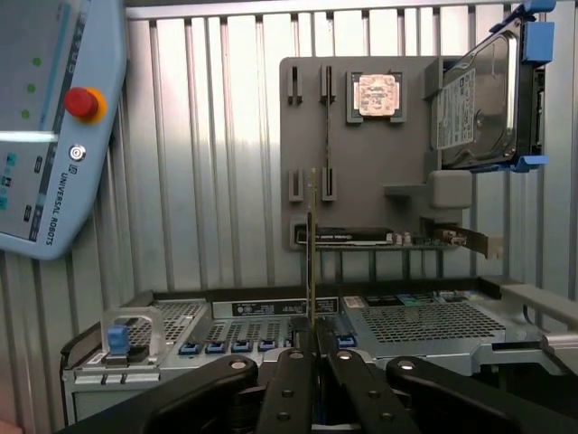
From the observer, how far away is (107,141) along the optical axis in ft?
1.23

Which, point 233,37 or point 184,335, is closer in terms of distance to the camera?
point 184,335

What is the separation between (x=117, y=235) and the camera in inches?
16.30

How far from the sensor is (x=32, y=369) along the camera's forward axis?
0.43 meters

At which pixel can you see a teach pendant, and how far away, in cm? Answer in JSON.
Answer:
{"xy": [45, 127], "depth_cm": 37.1}

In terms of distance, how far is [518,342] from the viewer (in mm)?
268

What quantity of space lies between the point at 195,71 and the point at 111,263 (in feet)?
0.80

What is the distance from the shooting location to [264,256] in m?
0.41

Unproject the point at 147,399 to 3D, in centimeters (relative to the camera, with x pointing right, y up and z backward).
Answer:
(-3.3, -4.2, -8.3)

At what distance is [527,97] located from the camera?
0.828 feet

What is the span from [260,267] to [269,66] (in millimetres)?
229

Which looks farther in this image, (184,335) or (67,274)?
(67,274)

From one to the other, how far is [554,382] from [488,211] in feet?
0.61

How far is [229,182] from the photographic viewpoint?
1.341 feet

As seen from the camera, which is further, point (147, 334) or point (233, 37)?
point (233, 37)

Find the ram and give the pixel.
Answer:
(312,262)

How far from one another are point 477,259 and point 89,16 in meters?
0.50

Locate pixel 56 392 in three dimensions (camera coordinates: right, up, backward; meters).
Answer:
(-0.283, -0.209, -0.429)

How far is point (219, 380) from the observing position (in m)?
0.09
